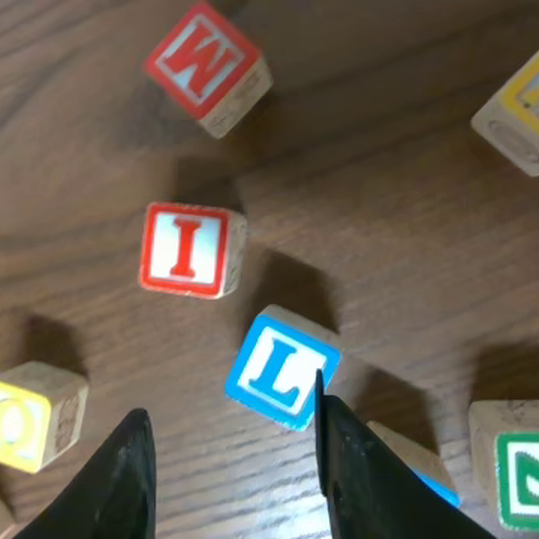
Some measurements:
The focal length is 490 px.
Prompt: Counting the yellow block near (11, 427) and the blue block near (283, 354), how many lie further right in the image than the blue block near (283, 354): one or none? Return JSON.
Response: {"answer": "none"}

Prompt: If I exchange the positions of the yellow block near (11, 427) and the blue block near (283, 354), which way does the yellow block near (11, 427) travel in this photo, right or left? Return JSON.
Response: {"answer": "right"}

